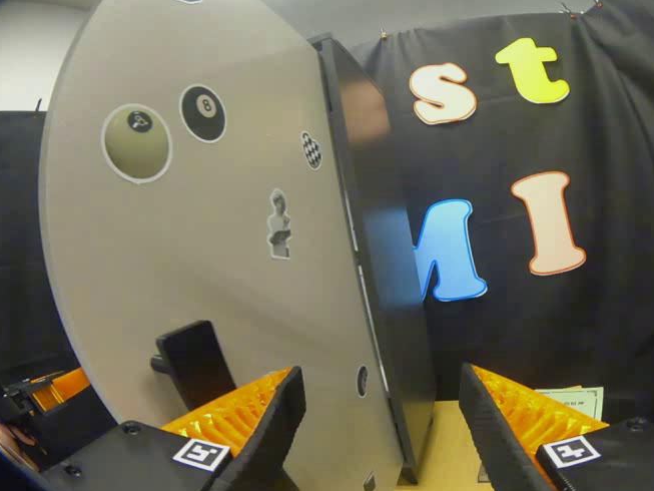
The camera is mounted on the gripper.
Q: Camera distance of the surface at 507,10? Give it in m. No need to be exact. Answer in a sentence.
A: Seen from the camera, the surface at 507,10 lies at a depth of 0.69 m.
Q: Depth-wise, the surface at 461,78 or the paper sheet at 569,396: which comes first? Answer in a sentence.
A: Between the paper sheet at 569,396 and the surface at 461,78, the nearer to the camera turns out to be the paper sheet at 569,396.
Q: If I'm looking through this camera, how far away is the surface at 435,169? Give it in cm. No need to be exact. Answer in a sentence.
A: In camera coordinates, the surface at 435,169 has a depth of 80 cm.
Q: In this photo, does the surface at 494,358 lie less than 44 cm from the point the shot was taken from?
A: No
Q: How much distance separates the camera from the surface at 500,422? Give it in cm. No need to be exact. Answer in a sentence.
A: The surface at 500,422 is at a depth of 8 cm.
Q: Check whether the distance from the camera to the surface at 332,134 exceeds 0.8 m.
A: No
